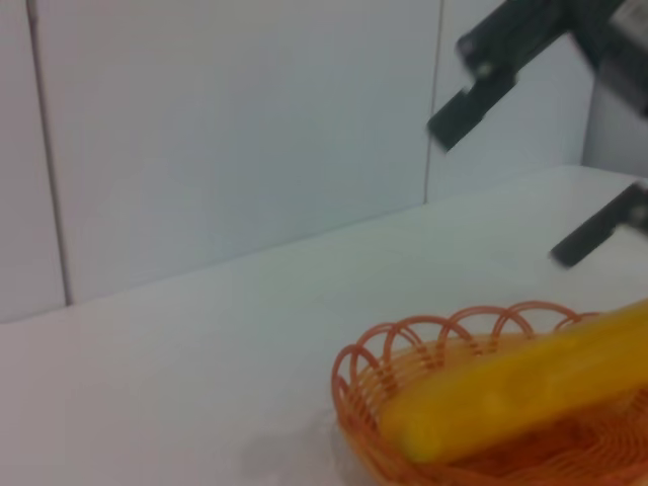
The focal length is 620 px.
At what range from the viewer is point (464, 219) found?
63.9cm

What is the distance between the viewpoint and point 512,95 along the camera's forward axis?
0.749 m

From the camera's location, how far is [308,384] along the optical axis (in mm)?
339

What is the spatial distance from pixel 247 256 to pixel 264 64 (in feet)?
0.513

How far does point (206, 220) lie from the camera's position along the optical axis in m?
0.480

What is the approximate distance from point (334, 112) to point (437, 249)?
0.499ft

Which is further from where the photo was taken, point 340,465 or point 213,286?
point 213,286

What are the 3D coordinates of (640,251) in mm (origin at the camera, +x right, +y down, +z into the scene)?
(289, 5, 556)

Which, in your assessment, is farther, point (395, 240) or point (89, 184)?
point (395, 240)

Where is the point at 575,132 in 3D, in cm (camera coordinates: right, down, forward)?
(37.2, -16.5, 89.7)

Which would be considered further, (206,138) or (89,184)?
(206,138)

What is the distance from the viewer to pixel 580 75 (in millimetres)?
858

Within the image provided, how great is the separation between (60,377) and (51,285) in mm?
89

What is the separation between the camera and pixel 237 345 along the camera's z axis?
377 millimetres

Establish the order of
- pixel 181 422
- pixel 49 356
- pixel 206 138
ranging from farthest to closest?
pixel 206 138 → pixel 49 356 → pixel 181 422

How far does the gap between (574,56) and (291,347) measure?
0.659m

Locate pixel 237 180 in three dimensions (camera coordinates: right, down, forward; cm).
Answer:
(-6.3, -5.2, 49.0)

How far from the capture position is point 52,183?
389mm

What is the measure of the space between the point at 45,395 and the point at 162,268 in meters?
0.155

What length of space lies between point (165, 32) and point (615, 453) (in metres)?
0.358

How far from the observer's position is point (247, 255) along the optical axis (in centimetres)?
52.0

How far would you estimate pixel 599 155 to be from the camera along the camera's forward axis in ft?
3.007

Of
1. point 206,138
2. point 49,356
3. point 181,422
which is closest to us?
point 181,422
